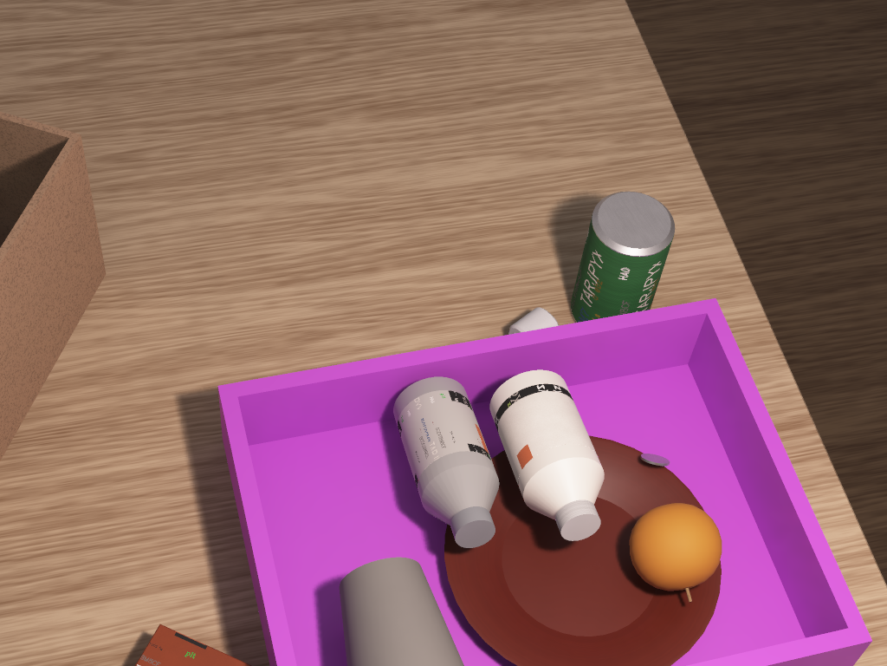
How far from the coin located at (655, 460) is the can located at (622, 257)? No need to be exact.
about 6 inches

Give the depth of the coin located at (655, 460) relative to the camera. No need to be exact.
about 44 inches

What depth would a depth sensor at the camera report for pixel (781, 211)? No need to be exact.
about 100 inches

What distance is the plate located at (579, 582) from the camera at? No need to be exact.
about 43 inches

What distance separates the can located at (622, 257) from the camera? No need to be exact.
about 45 inches

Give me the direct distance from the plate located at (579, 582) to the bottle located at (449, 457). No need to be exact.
about 6 inches

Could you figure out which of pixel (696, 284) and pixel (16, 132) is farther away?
pixel (696, 284)

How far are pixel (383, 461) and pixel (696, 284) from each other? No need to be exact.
about 13 inches

